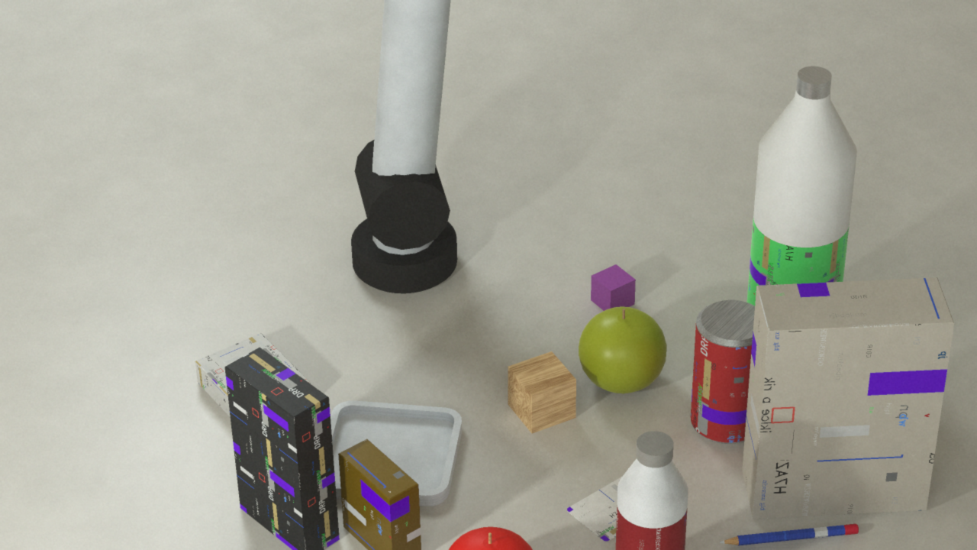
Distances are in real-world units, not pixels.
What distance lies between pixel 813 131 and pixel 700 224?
14.18 inches

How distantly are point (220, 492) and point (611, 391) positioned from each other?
1.228ft

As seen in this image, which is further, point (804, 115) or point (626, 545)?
point (804, 115)

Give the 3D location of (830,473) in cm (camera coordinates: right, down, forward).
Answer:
(29.6, 17.3, 189.8)

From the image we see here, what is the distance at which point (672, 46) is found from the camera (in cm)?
255.9

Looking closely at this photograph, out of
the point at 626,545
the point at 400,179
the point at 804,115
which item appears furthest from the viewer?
the point at 400,179

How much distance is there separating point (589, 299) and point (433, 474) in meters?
0.298

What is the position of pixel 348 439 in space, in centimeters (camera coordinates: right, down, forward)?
(-12.9, 15.1, 201.1)

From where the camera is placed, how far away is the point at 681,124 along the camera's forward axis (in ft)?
7.964

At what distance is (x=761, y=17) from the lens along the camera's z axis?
8.554 ft

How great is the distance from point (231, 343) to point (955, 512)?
27.80 inches

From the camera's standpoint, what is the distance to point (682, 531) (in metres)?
1.799

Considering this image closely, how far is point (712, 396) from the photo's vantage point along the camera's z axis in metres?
1.972

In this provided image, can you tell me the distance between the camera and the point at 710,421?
1.990 m

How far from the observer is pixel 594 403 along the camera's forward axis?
205.2 centimetres

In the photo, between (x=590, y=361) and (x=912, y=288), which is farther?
(x=590, y=361)

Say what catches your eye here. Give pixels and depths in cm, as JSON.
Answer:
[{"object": "bottle", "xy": [803, 191], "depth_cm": 194.7}]

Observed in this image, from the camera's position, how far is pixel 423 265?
7.124ft
